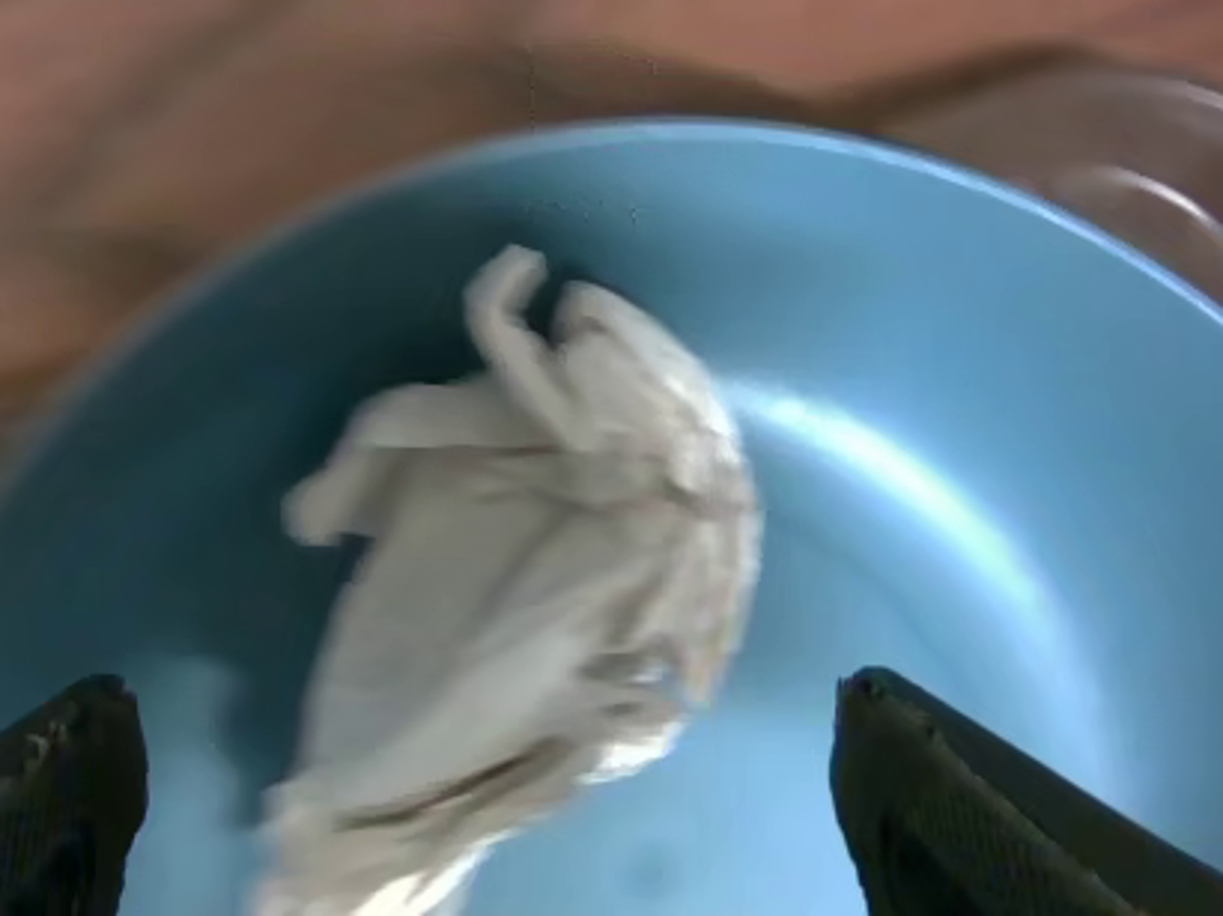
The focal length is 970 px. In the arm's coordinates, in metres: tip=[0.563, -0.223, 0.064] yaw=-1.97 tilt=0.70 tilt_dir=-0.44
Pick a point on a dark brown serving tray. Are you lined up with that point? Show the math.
Dark brown serving tray: pixel (1182, 168)
Spot straight below the gripper: (463, 703)
Offset right in the image ≈ 0.131 m
Offset up in the image ≈ 0.091 m
Image right, in the arm's axes = (cos(yaw), sin(yaw)) = (cos(-1.97), sin(-1.97)) = (-0.389, -0.921)
Image up, in the arm's axes = (-sin(yaw), cos(yaw)) = (0.921, -0.389)
Move = offset right × image right + offset up × image up = 0.131 × (-0.389, -0.921) + 0.091 × (0.921, -0.389) = (0.033, -0.156) m
Goal = tip + move = (0.563, -0.223) + (0.033, -0.156) = (0.596, -0.379) m
Distance to move = √(0.033² + (-0.156)²) = 0.159 m
Lined up (within 0.02 m)? 0.159 ≥ 0.02, so no
